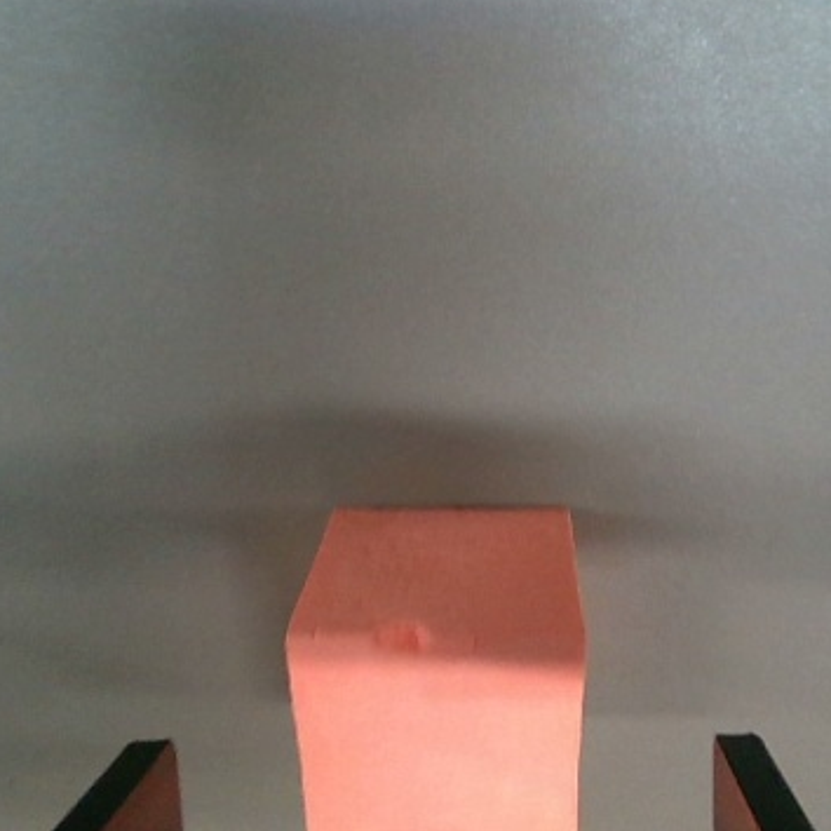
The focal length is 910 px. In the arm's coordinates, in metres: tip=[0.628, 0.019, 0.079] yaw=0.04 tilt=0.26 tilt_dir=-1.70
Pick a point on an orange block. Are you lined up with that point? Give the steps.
Orange block: pixel (437, 630)
Going straight down, the gripper lands at: (461, 660)
Gap right in the image ≈ -0.006 m
Gap up in the image ≈ 0.002 m
Image right, in the arm's axes = (cos(yaw), sin(yaw)) = (cos(0.04), sin(0.04)) = (0.999, 0.040)
Image up, in the arm's axes = (-sin(yaw), cos(yaw)) = (-0.040, 0.999)
Move = gap right × image right + gap up × image up = -0.006 × (0.999, 0.040) + 0.002 × (-0.040, 0.999) = (-0.006, 0.002) m
Target = tip + move = (0.628, 0.019) + (-0.006, 0.002) = (0.622, 0.021) m
Length of the move = √((-0.006)² + 0.002²) = 0.006 m
Lined up (within 0.02 m)? 0.006 < 0.02, so yes
